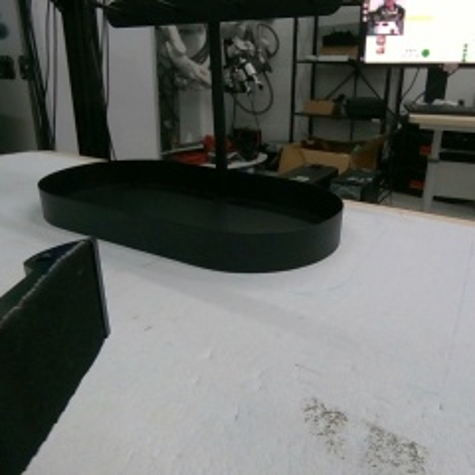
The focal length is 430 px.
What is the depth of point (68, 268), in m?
0.074
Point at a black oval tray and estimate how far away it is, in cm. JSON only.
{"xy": [270, 214], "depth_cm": 41.7}
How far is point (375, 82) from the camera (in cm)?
309.3
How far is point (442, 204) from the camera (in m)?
2.633
